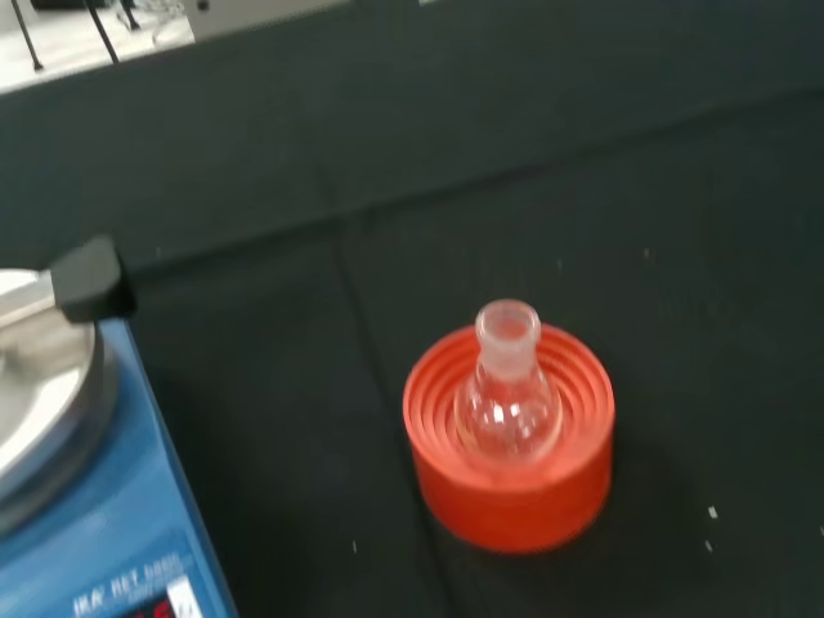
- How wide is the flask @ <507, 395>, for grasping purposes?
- Probably around 4.0 centimetres.
